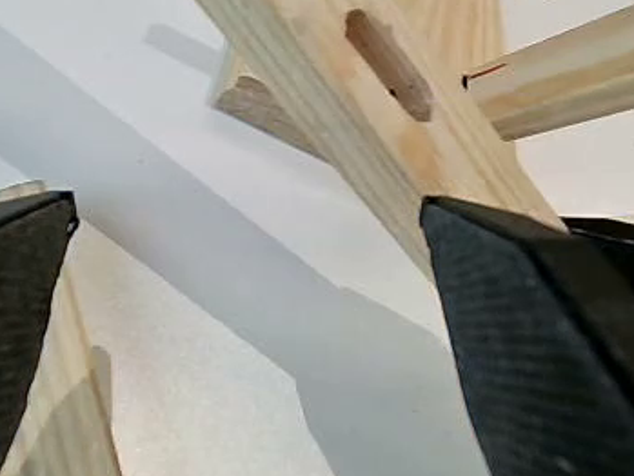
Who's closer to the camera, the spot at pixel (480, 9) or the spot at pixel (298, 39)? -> the spot at pixel (298, 39)
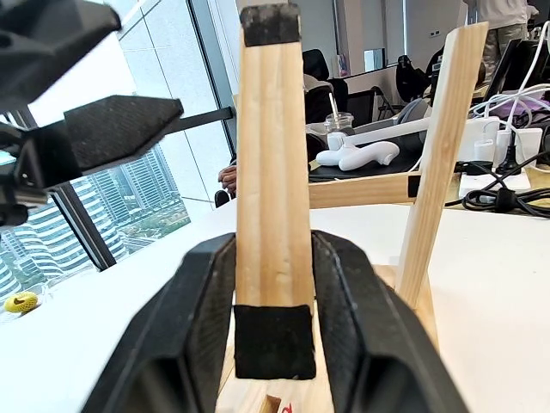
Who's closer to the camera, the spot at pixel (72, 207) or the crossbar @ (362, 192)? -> the crossbar @ (362, 192)
